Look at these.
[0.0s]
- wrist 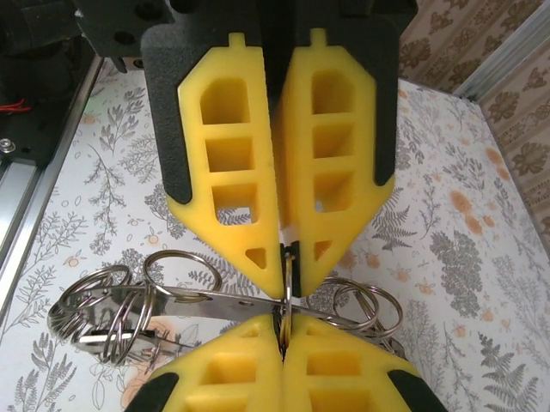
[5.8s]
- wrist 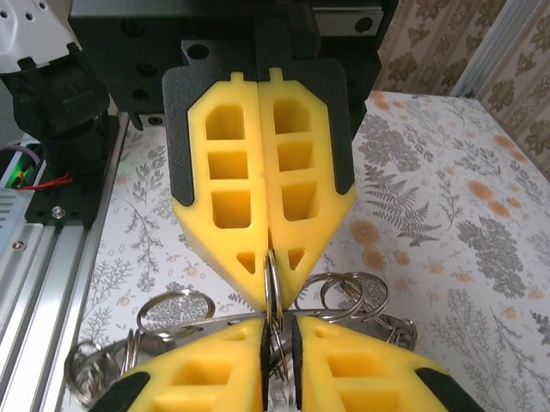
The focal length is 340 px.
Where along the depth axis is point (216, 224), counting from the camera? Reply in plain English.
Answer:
About 3.9 in.
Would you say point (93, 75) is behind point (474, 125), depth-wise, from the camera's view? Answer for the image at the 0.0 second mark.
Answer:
No.
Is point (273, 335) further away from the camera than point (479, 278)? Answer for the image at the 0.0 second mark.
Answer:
No.
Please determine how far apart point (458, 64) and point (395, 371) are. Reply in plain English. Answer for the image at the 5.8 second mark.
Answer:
Roughly 34.5 in.
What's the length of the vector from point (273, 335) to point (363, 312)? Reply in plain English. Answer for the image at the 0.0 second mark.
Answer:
12.8 in
